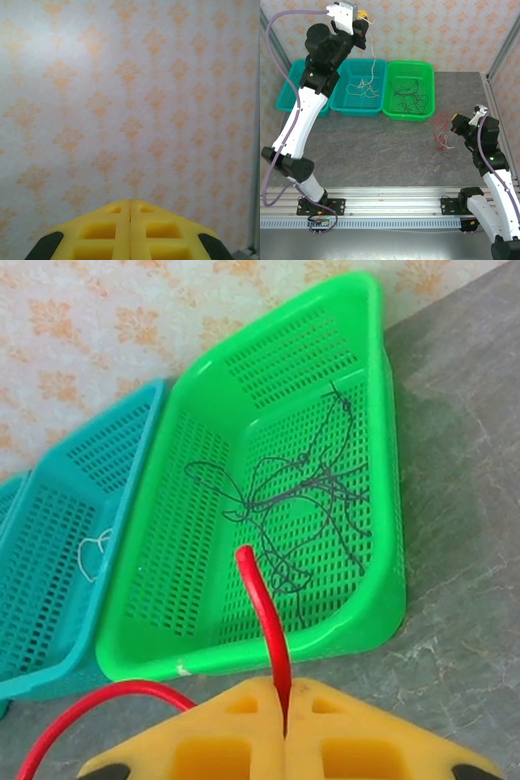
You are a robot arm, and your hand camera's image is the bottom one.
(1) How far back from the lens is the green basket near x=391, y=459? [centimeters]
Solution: 33.9 centimeters.
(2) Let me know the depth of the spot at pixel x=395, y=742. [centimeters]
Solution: 6.9 centimeters.
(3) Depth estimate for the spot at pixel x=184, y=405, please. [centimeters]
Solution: 58.3 centimeters.
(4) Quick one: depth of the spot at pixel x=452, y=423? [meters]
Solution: 0.437 meters.
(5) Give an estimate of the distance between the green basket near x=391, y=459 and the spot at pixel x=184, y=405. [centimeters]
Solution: 30.9 centimeters.
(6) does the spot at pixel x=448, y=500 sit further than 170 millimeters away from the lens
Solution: Yes.
